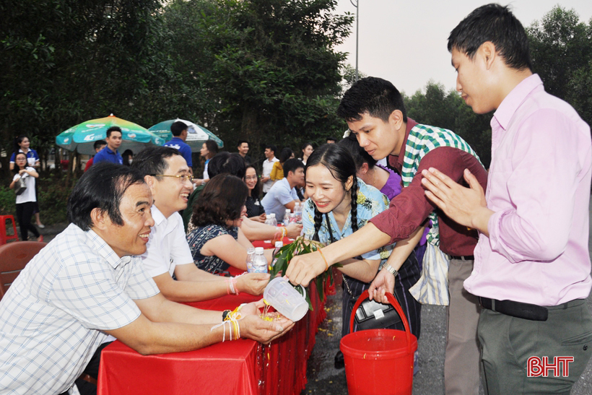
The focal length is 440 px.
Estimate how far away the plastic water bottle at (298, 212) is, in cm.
542.6
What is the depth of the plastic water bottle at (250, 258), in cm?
298.2
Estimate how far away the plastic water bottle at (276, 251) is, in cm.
329.9
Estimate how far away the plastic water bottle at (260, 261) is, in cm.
290.4
